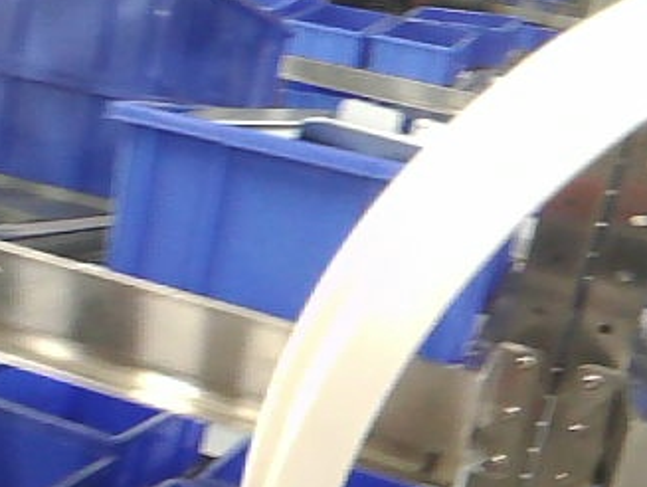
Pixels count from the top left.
Query: depth from camera for pixel (x=117, y=6)
Result: Around 120 centimetres.
Query: What's the depth of pixel (x=256, y=272) in this frame?
Result: Around 89 centimetres.
Query: Checking: how far is pixel (x=254, y=54) from my camera right now?
Result: Around 141 centimetres.
Query: What's the camera's distance to pixel (x=70, y=177)?
Result: Around 127 centimetres.
Query: Tell me the distance from the viewpoint to pixel (x=123, y=84).
Result: Around 122 centimetres.
Query: is pixel (x=54, y=2) closer than 70 centimetres to the camera
Write 1 for yes and 0 for no.
Result: 0
